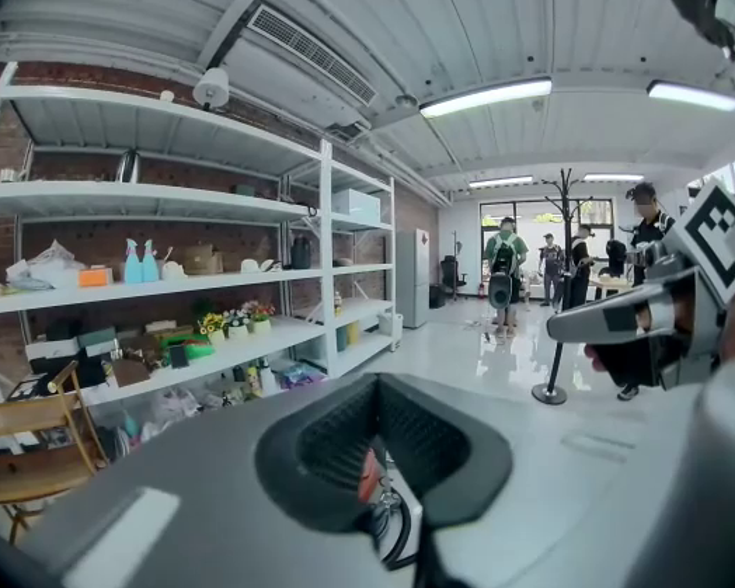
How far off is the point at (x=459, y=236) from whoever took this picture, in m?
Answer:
5.28
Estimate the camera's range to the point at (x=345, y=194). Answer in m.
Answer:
1.70
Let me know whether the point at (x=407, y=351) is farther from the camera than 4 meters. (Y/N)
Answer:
N
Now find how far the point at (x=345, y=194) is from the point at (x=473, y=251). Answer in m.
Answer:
4.59
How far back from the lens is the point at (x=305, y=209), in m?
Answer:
1.26
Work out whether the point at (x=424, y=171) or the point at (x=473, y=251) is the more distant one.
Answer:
point at (x=473, y=251)
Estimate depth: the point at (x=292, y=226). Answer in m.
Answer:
1.84
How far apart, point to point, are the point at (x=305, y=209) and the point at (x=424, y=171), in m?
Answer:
3.34
